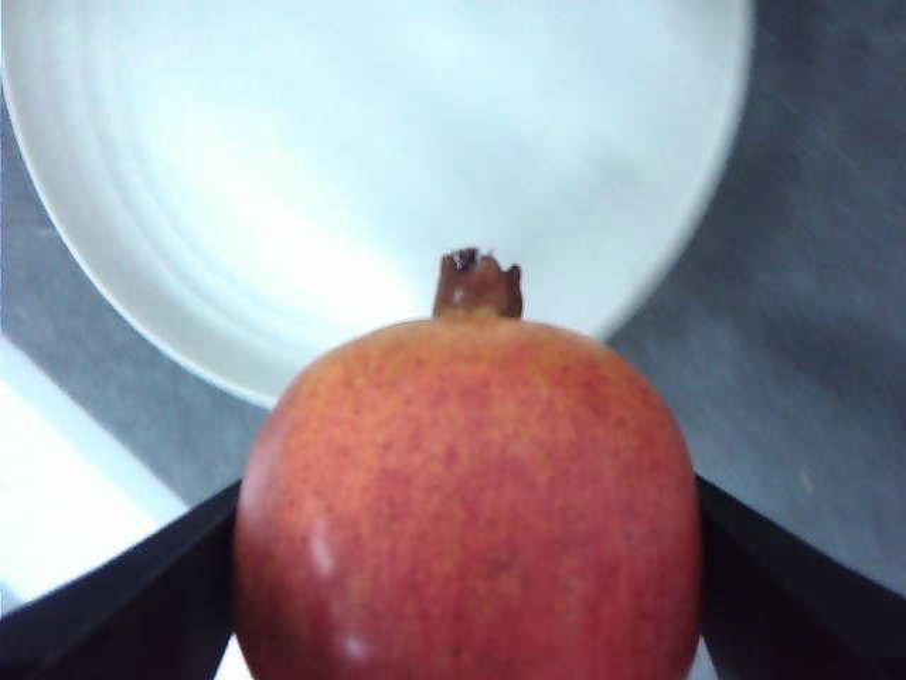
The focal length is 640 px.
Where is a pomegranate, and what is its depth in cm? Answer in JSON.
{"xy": [469, 495], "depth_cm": 7.8}
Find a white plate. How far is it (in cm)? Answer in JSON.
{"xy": [326, 155], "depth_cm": 19.3}
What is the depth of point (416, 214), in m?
0.192
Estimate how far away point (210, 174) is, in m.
0.200
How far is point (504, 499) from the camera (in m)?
0.078
